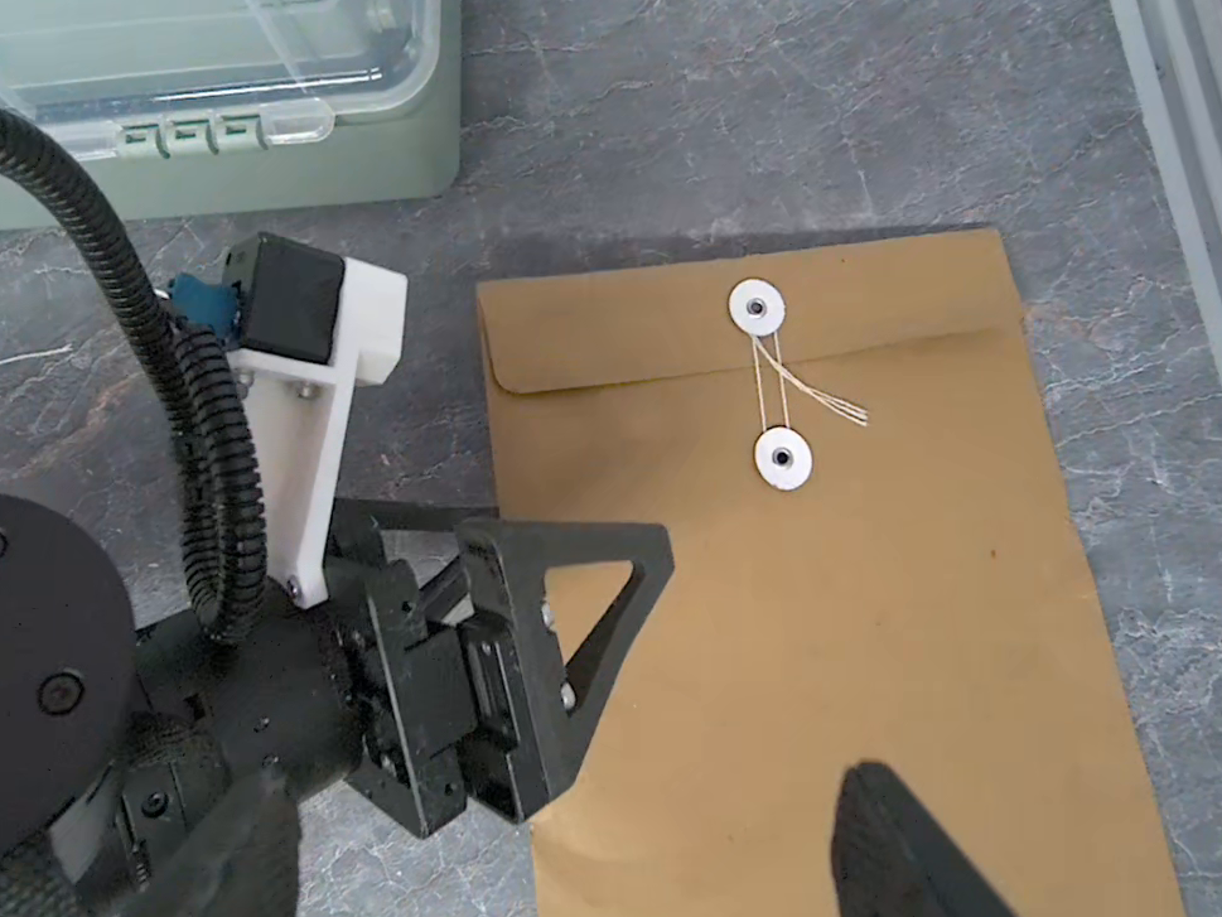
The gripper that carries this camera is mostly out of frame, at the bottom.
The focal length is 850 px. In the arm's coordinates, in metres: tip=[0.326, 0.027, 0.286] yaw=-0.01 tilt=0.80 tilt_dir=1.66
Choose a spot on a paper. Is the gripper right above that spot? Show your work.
Paper: pixel (878, 617)
Spot straight below the gripper: (633, 723)
Error right in the picture ≈ 0.105 m
Error up in the picture ≈ 0.041 m
Picture right, in the arm's axes = (cos(yaw), sin(yaw)) = (cos(-0.01), sin(-0.01)) = (1.000, -0.010)
Picture up, in the arm's axes = (-sin(yaw), cos(yaw)) = (0.010, 1.000)
Move = error right × picture right + error up × picture up = 0.105 × (1.000, -0.010) + 0.041 × (0.010, 1.000) = (0.105, 0.040) m
New position = tip + move = (0.326, 0.027) + (0.105, 0.040) = (0.431, 0.067) m
Distance to move = √(0.105² + 0.040²) = 0.112 m
Lined up (within 0.02 m)? 0.112 ≥ 0.02, so no
